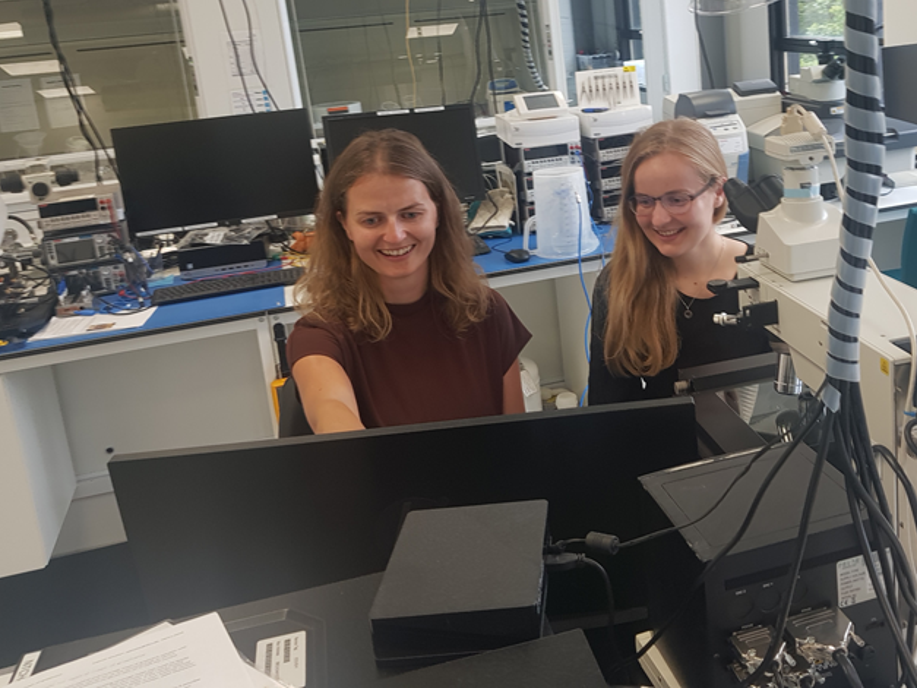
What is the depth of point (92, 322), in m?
2.678
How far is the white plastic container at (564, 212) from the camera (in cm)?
298.6
